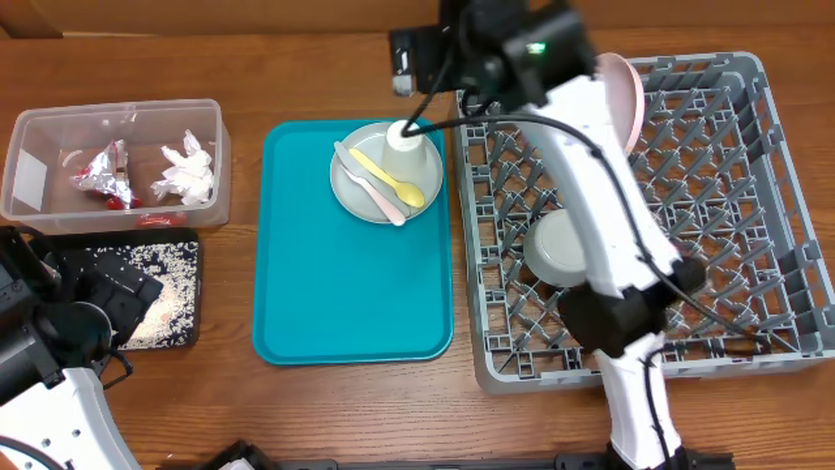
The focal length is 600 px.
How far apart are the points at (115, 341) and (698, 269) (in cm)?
53.1
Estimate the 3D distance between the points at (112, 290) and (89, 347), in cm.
9.3
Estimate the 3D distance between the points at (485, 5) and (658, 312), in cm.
31.7
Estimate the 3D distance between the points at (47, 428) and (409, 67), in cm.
45.9
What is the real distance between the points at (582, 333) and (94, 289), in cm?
47.1
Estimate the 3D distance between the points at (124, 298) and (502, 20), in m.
0.439
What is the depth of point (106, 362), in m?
0.573
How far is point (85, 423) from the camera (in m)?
0.394
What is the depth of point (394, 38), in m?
0.627
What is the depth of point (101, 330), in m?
0.527
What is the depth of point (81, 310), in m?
0.520
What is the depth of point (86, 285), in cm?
57.4
